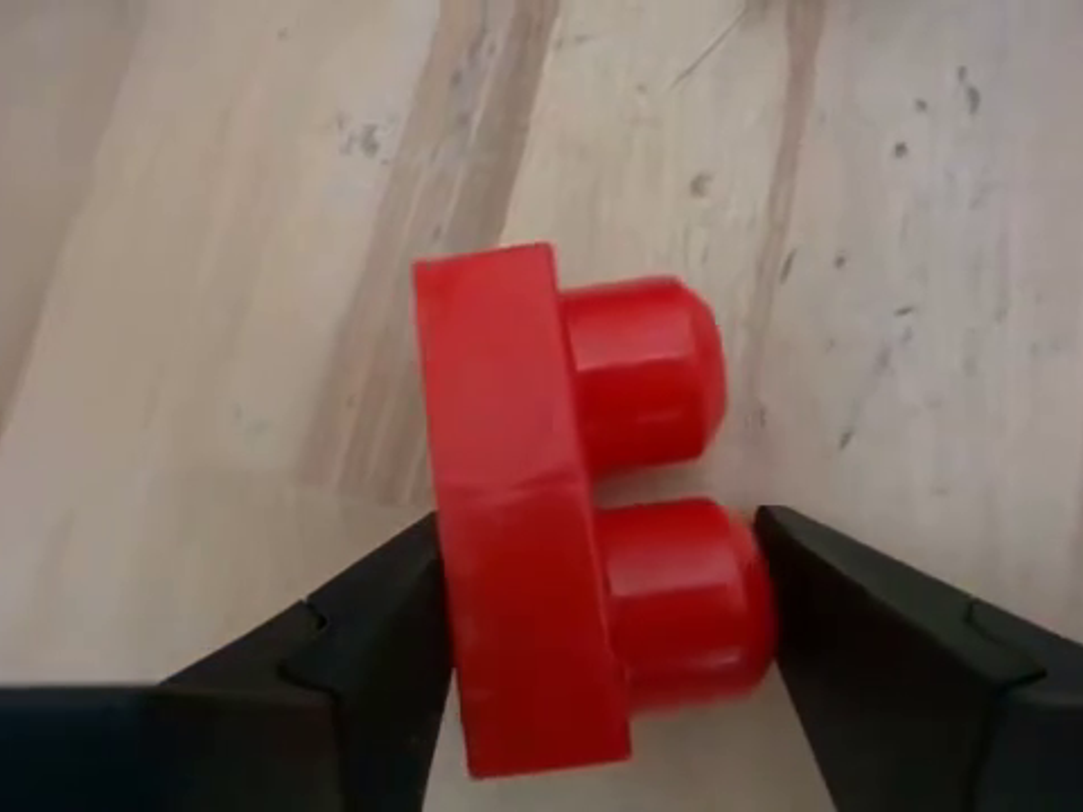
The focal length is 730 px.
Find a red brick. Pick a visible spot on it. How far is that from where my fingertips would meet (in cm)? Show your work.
Where the fingertips would meet: at (607, 535), depth ≈ 10.9 cm
Red brick: at (569, 508), depth ≈ 8.5 cm
Forward = object depth - fingertip depth = 8.5 - 10.9 = -2.4 cm
Right of the fingertips ≈ -0.7 cm
Down from the fingertips ≈ -0.7 cm
Total distance = √(forward² + right² + down²) = √((-2.4)² + (-0.7)² + (-0.7)²) = 2.6 cm
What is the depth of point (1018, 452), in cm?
10.4
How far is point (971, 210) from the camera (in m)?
0.11
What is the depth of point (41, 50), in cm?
15.5
